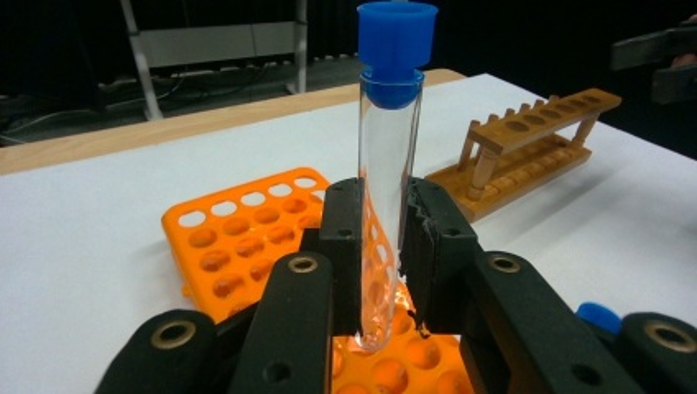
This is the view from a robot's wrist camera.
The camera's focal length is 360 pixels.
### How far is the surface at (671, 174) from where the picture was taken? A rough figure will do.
~45 cm

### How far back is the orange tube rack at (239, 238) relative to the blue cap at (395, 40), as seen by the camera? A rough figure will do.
~17 cm

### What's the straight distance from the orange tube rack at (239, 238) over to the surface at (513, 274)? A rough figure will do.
~19 cm

